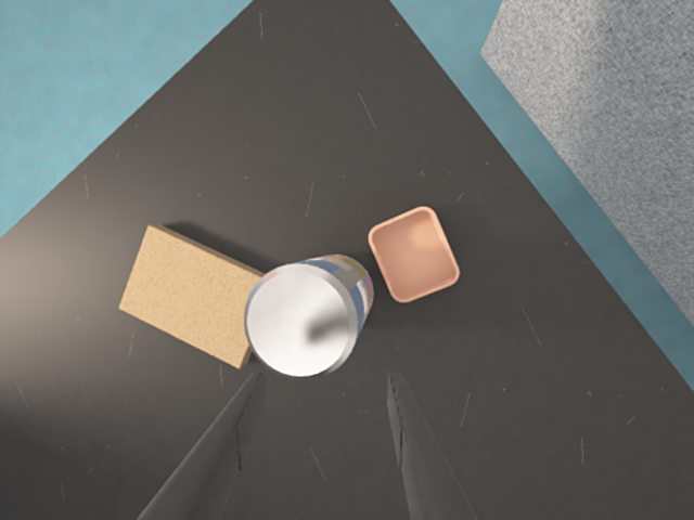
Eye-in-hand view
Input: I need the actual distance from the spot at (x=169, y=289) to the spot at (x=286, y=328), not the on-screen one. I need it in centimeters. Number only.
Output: 17.8
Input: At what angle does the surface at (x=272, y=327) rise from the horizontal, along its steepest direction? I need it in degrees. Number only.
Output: 0
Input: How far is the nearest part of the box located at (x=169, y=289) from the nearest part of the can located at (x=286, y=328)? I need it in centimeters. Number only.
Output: 1.9
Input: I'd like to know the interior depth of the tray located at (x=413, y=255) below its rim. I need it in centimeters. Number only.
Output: 1.5
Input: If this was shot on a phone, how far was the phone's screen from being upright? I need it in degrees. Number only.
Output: 81
